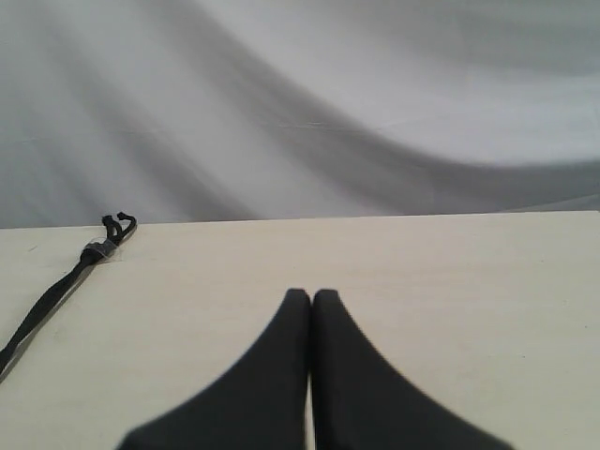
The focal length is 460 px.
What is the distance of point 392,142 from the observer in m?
0.953

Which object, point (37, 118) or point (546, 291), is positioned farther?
point (37, 118)

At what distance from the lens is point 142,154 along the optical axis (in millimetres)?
981

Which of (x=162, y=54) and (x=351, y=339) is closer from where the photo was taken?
(x=351, y=339)

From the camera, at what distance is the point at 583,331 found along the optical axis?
441 millimetres

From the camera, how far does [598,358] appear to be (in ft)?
1.337

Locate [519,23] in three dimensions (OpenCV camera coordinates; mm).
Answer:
(405, -336, 856)

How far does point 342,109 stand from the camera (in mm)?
924

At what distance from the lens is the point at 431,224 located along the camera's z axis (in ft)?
2.210

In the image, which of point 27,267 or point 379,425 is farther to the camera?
point 27,267

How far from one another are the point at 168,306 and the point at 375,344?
23.1 cm

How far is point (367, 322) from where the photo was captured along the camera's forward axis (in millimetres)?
471

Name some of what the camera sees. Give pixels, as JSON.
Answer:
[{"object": "cord", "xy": [52, 298]}]

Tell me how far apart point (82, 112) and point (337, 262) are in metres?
0.670

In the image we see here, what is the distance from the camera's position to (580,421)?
34.8cm

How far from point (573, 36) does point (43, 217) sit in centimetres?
116.1

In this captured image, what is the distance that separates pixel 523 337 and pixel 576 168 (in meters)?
0.671

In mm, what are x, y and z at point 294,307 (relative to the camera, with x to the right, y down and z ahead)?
(-1, 23, 103)
